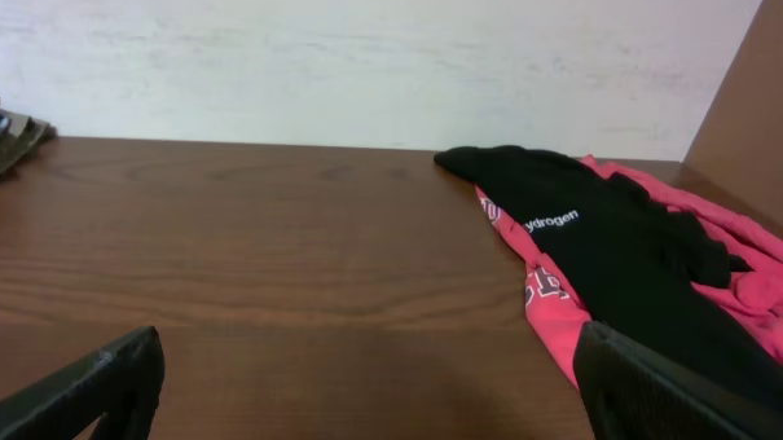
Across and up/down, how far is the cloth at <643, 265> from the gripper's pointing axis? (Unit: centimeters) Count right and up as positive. [24.0, -12.7]
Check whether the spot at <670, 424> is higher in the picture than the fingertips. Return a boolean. False
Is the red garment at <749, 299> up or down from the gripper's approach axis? down
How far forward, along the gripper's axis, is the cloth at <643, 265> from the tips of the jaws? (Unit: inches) 9.3
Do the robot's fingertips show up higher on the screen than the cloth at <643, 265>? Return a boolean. False
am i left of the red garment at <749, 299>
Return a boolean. True
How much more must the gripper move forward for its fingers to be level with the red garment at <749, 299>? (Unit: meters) 0.215
